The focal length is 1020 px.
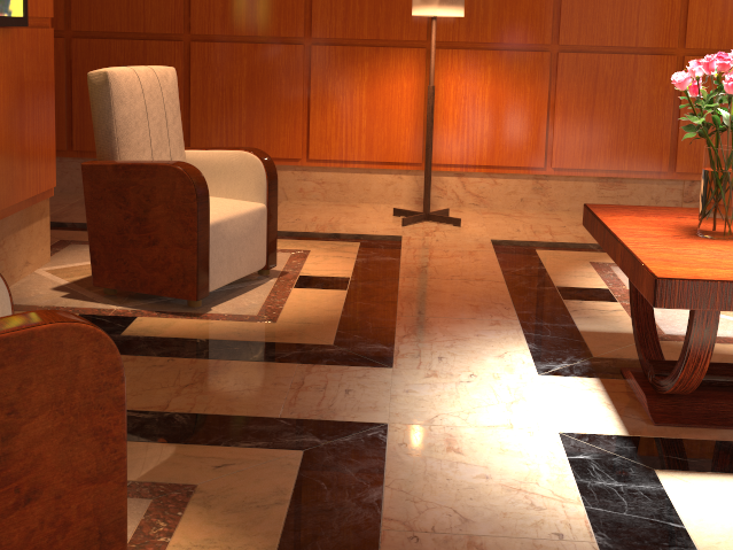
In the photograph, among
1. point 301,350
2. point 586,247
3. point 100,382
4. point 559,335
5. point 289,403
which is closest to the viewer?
point 100,382

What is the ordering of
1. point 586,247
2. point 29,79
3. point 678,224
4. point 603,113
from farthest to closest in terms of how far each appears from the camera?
1. point 603,113
2. point 586,247
3. point 29,79
4. point 678,224

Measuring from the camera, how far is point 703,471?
2.83m

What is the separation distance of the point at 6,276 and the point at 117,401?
2.61m

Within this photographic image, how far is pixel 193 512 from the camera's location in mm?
2498

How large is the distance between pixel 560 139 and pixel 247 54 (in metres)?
2.12

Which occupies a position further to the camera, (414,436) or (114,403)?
(414,436)

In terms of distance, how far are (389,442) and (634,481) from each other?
0.67m

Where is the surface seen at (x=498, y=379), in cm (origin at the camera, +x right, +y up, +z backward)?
(45, -35, -350)

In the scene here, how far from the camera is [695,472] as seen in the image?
282 centimetres

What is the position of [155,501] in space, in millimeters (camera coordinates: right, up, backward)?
(-519, -552, -2548)

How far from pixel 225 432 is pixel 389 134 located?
3960 mm

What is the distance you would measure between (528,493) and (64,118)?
5.00m

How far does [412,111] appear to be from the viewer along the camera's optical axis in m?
6.61

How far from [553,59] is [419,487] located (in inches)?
174

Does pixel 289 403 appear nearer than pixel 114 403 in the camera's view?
No

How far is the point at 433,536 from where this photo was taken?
2.43 meters

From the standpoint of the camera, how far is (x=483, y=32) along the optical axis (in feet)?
21.2

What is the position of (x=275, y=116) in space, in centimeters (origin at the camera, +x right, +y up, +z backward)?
(-60, 105, -666)

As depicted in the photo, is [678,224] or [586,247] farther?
[586,247]

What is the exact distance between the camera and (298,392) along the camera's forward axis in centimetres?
331

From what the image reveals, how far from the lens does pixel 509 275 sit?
4.96m

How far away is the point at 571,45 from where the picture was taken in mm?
6476
